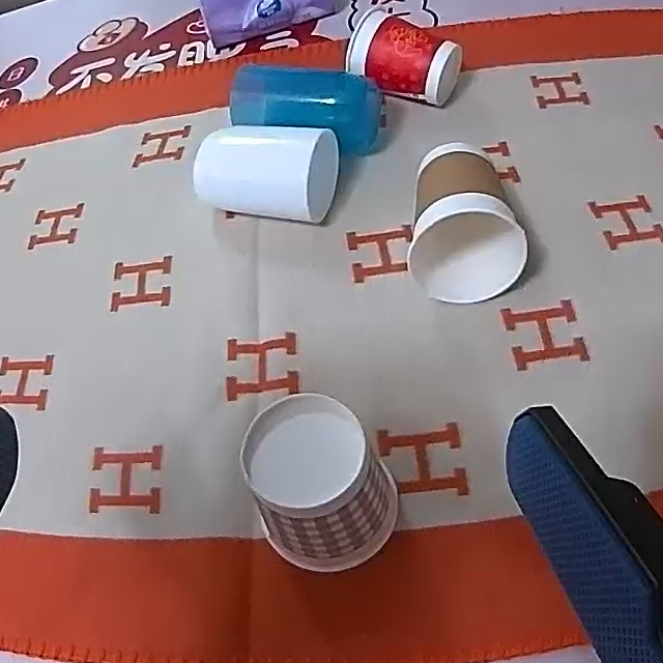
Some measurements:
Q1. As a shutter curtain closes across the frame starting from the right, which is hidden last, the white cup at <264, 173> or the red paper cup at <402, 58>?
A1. the white cup

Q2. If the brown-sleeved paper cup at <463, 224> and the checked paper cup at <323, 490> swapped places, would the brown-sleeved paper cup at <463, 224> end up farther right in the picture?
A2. no

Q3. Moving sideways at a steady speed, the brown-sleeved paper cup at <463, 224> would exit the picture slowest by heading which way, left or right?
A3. left

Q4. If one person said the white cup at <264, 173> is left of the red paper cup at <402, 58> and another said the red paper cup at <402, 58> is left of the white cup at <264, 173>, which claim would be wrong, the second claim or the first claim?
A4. the second claim

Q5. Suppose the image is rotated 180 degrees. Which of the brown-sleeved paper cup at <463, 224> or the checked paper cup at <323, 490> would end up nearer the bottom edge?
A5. the brown-sleeved paper cup

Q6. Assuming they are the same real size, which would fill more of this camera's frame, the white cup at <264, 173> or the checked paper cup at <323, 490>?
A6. the checked paper cup

